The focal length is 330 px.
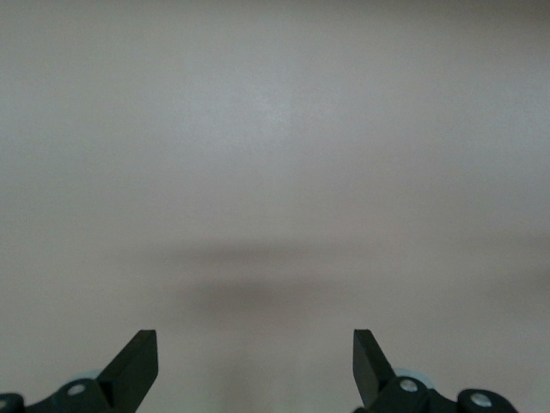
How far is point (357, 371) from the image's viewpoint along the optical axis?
14.1 centimetres

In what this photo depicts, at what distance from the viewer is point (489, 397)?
0.308 ft

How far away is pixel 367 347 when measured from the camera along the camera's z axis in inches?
5.09

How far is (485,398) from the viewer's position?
93mm

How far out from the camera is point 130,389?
0.398 ft

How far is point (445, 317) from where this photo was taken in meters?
0.617
